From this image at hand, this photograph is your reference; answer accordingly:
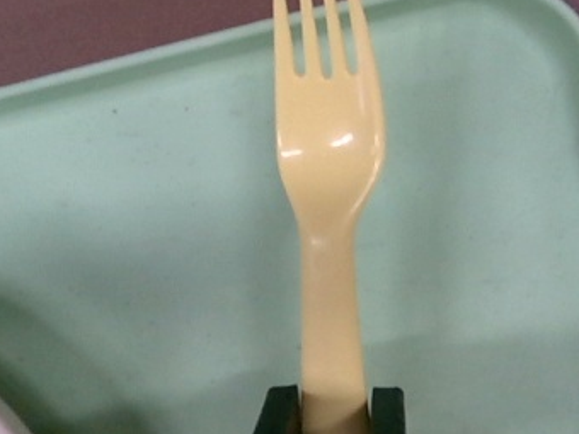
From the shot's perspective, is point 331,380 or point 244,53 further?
point 244,53

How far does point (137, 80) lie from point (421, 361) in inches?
4.40

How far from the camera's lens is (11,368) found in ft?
0.682

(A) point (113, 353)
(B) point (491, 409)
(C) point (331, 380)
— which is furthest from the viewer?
(A) point (113, 353)

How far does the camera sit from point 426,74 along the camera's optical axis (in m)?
0.173

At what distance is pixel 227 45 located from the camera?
178 millimetres

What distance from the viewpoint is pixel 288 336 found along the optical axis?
0.189m

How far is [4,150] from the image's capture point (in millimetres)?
201

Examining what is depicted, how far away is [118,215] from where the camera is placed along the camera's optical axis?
19.6cm

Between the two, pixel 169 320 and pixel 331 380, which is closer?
pixel 331 380

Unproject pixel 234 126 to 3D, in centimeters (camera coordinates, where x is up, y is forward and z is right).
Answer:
(2.5, 18.6, -1.5)

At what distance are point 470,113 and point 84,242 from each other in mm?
116

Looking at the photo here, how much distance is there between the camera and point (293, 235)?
186 millimetres

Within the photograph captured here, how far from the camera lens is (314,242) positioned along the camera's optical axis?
15.0 centimetres

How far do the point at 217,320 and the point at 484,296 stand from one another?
0.076 m

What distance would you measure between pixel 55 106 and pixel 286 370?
0.100 meters

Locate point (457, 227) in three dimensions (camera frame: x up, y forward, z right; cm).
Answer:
(-0.3, 17.6, 4.6)

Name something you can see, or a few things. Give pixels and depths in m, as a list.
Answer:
- fork [324, 140]: 0.147 m
